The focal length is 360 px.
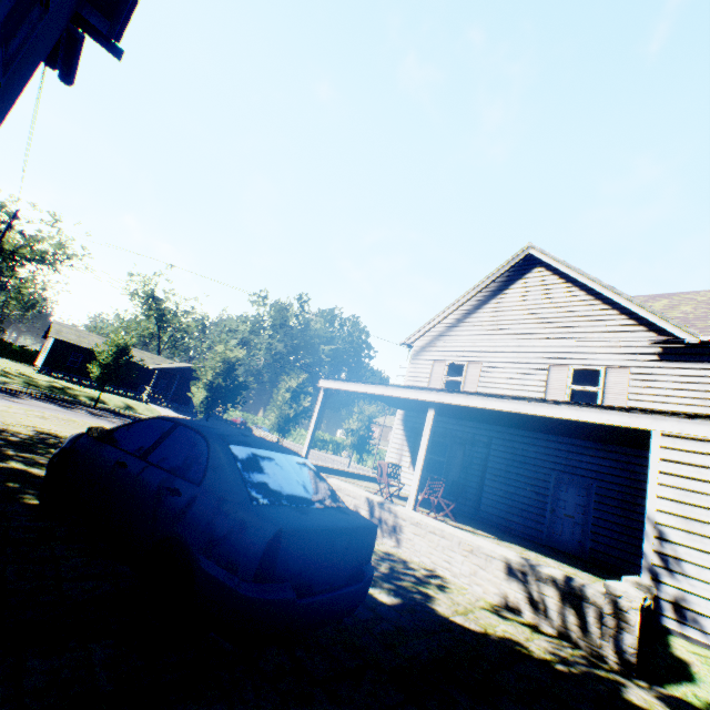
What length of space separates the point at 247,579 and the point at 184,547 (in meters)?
0.71

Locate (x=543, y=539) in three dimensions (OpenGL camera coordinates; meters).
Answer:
(6.02, -5.91, -11.36)

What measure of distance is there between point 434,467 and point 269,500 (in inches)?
519

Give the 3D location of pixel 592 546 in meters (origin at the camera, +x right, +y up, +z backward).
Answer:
(7.03, -5.65, -10.48)

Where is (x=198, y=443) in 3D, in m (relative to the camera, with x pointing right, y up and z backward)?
(-1.63, -0.92, -3.69)

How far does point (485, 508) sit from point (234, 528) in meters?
12.3

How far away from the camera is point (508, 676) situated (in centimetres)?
378

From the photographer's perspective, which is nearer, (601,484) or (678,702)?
(678,702)

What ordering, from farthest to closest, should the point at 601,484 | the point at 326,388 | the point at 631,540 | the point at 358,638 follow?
1. the point at 326,388
2. the point at 601,484
3. the point at 631,540
4. the point at 358,638

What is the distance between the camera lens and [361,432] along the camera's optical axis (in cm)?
3219

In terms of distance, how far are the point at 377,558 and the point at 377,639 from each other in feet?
9.64

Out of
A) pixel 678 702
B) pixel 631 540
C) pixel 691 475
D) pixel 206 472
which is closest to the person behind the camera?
pixel 206 472

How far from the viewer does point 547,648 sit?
15.6 feet

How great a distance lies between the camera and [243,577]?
2.60 metres

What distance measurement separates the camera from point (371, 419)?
1325 inches

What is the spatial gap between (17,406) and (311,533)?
74.5ft

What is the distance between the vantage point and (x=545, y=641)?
16.3ft

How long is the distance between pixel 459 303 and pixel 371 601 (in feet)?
45.5

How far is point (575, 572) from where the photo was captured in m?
7.96

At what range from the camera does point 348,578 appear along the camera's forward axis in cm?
338

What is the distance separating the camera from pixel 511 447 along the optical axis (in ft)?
42.7

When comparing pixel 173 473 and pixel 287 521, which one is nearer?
pixel 287 521

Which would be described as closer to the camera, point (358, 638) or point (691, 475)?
point (358, 638)
